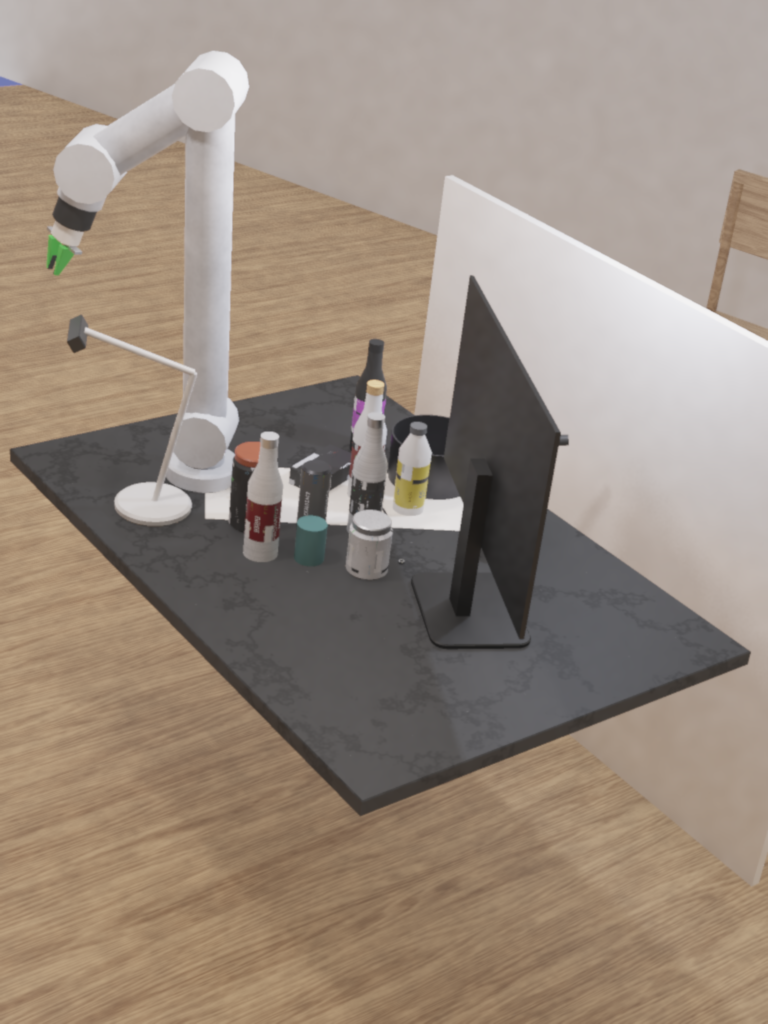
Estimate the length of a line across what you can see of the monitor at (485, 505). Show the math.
Real span ≈ 51.0 cm
Edges: (465, 648), (510, 341)
Apparent span = √((510 − 465)² + (648 − 341)²) = 310 px
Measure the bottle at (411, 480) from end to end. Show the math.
Real span ≈ 18.1 cm
Edges: (407, 515), (419, 422)
Apparent span = √((419 − 407)² + (515 − 422)²) = 94 px
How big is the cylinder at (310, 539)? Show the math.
Real span ≈ 8.5 cm
Edges: (308, 565), (313, 516)
Apparent span = √((313 − 308)² + (565 − 516)²) = 49 px
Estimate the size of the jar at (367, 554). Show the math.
Real span ≈ 12.0 cm
Edges: (365, 579), (373, 510)
Apparent span = √((373 − 365)² + (579 − 510)²) = 69 px
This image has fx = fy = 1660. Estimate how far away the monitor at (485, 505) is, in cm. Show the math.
Distance from the camera = focal length × real span / apparent span = 1660 × 51.0 / 310 = 273.1 cm
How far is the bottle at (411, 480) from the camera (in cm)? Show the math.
Distance from the camera = focal length × real span / apparent span = 1660 × 18.1 / 94 = 319.6 cm
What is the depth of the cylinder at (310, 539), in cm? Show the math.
Distance from the camera = focal length × real span / apparent span = 1660 × 8.5 / 49 = 288.0 cm
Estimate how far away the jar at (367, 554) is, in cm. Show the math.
Distance from the camera = focal length × real span / apparent span = 1660 × 12.0 / 69 = 288.7 cm
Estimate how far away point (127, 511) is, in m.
2.931
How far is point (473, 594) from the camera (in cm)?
274.9
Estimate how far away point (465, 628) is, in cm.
273.7
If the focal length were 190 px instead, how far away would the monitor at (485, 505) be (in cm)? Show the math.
Distance from the camera = focal length × real span / apparent span = 190 × 51.0 / 310 = 31.3 cm
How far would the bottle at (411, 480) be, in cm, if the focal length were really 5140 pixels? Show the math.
Distance from the camera = focal length × real span / apparent span = 5140 × 18.1 / 94 = 989.7 cm
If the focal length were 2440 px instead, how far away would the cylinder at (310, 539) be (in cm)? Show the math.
Distance from the camera = focal length × real span / apparent span = 2440 × 8.5 / 49 = 423.3 cm
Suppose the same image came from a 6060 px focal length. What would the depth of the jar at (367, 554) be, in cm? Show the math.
Distance from the camera = focal length × real span / apparent span = 6060 × 12.0 / 69 = 1053.9 cm
